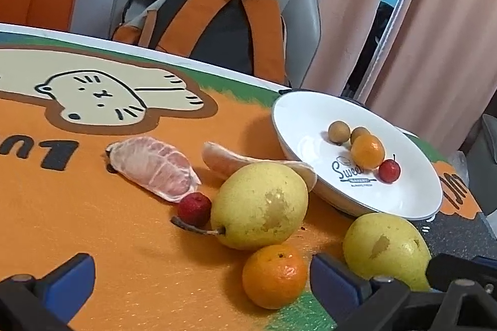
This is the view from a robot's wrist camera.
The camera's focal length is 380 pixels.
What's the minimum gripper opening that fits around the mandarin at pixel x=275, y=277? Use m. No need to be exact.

0.04

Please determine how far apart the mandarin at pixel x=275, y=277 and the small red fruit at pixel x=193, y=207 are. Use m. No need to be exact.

0.08

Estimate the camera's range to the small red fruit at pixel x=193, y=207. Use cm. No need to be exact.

27

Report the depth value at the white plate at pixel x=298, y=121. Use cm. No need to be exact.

41

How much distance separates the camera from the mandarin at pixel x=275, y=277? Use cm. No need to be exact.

22

